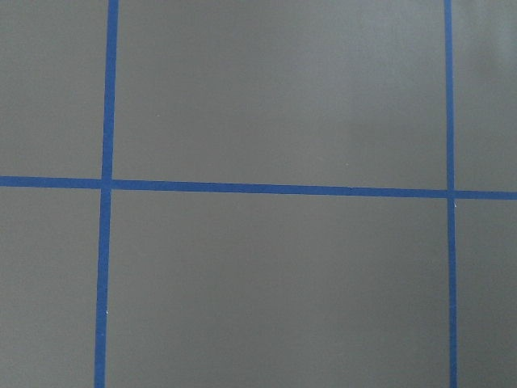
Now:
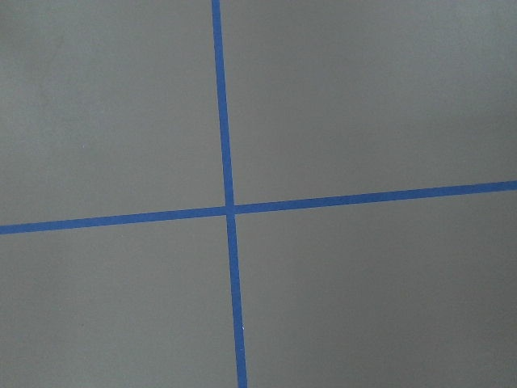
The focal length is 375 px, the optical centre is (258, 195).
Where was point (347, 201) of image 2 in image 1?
[233, 189]
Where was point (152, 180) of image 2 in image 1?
[15, 139]
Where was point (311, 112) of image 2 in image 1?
[208, 92]
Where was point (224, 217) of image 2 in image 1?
[98, 190]
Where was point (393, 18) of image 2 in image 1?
[302, 12]
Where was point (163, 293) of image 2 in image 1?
[16, 269]
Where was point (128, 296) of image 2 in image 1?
out of view
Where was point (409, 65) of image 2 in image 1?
[310, 62]
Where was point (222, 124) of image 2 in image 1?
[108, 87]
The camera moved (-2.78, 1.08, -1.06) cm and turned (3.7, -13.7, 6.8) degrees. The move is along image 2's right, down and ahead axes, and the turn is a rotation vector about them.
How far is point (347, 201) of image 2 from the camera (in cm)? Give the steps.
Same point in image 1: (233, 189)
Lens distortion: small
Without the rotation = (233, 189) rotated by (-3.7, 13.7, -6.8) degrees = (324, 211)
Parallax in x = 324 - 347 = -23 px
Pixels from centre = 324 - 258 = 66 px
Depth = (focal length * move right - pixels from centre * move ahead) / parallax = (375 * (-2.78) - 66 * (-1.06)) / (-23) = (-1042.5 - (-69.96)) / (-23) = -972.54 / (-23) = 42.3 cm
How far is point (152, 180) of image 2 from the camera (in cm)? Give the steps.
Same point in image 1: (15, 139)
Lens distortion: small
Without the rotation = (15, 139) rotated by (-3.7, 13.7, -6.8) degrees = (125, 189)
Parallax in x = 125 - 152 = -27 px
Pixels from centre = 125 - 258 = -133 px
Depth = (focal length * move right - pixels from centre * move ahead) / parallax = (375 * (-2.78) - (-133) * (-1.06)) / (-27) = (-1042.5 - 140.98) / (-27) = -1183.48 / (-27) = 43.8 cm
